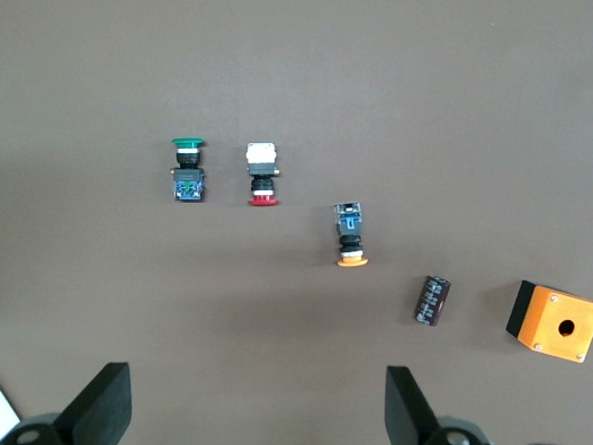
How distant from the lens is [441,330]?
0.607 metres

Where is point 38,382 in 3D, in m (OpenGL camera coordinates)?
(-0.360, -0.223, -0.600)

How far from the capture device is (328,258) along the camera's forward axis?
1.932ft

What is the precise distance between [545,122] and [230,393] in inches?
22.18

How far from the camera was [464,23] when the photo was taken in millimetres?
553

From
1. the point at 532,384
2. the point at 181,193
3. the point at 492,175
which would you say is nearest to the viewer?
the point at 181,193

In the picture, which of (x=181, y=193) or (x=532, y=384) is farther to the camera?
(x=532, y=384)

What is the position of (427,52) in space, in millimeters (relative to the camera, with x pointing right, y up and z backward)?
(168, 218, -557)

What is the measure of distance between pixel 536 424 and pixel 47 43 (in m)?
0.845

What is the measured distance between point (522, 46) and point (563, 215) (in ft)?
0.756

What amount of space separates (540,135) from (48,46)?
0.648 metres

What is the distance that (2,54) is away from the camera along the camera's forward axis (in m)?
0.542

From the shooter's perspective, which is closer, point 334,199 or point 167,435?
point 334,199

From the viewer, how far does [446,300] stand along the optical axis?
23.67 inches

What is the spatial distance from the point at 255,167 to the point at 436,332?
1.103 feet

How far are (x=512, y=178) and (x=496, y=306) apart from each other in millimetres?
177

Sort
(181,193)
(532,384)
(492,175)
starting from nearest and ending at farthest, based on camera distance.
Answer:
(181,193)
(492,175)
(532,384)

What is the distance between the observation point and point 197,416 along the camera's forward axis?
614 millimetres

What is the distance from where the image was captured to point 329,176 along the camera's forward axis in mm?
575

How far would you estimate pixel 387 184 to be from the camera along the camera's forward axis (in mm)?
578

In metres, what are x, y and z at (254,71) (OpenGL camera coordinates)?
(-0.053, 0.193, -0.554)

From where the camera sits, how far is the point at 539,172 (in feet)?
1.908
